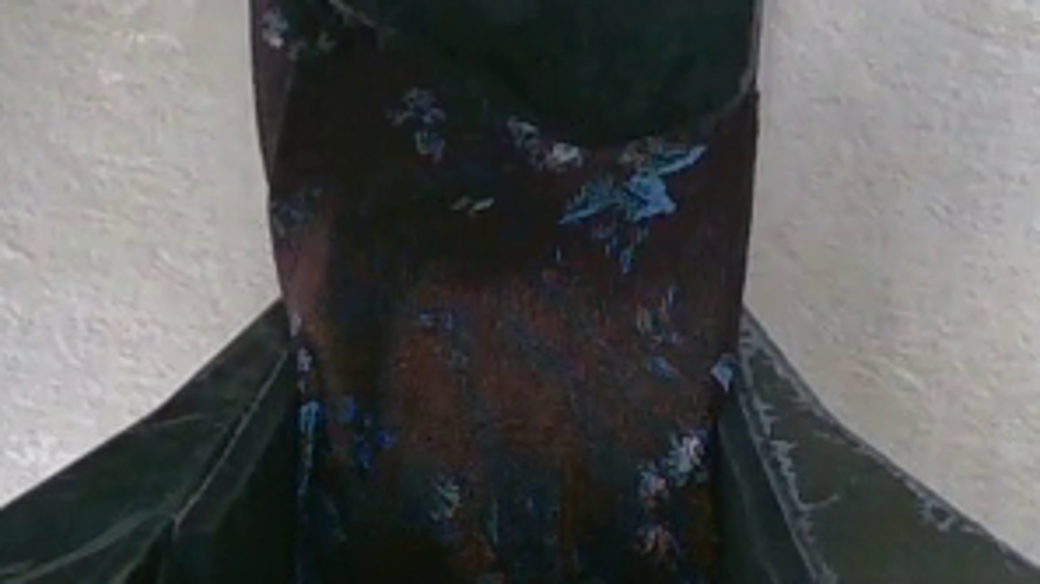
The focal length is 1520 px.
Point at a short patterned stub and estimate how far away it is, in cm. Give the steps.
Pixel: (512, 264)
Endpoints: (303, 371), (729, 354)
Size in pixels = √((729 - 303)² + (371 - 354)²) = 426 px
Real size ≈ 3.3 cm
Distance = focal length · real size / size in pixels = 1520 · 3.3 / 426 = 11.8 cm
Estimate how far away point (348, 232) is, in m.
0.12
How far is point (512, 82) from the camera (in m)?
0.09
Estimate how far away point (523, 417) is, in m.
0.11
